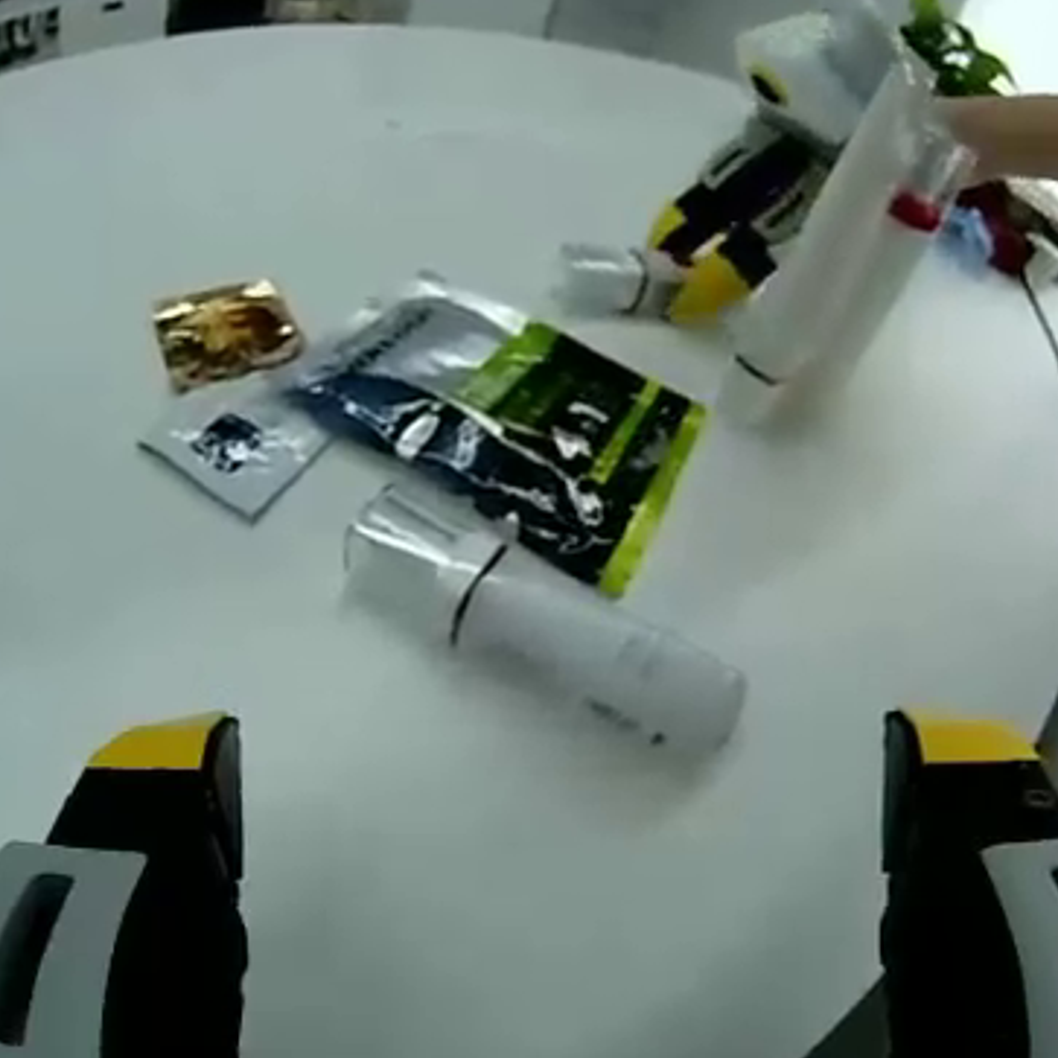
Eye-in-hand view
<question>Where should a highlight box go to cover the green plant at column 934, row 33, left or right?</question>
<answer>Right</answer>
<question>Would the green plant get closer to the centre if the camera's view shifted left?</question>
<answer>No</answer>
